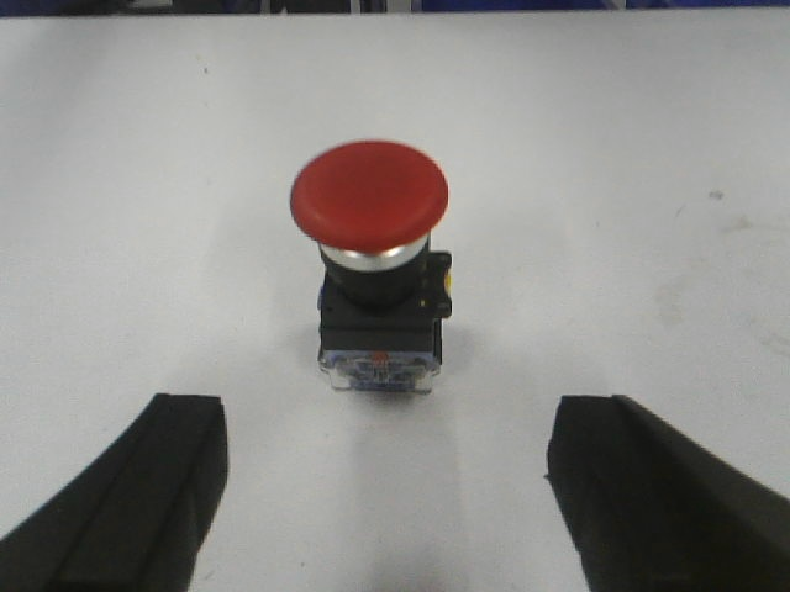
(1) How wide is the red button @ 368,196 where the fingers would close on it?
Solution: 3.6 centimeters
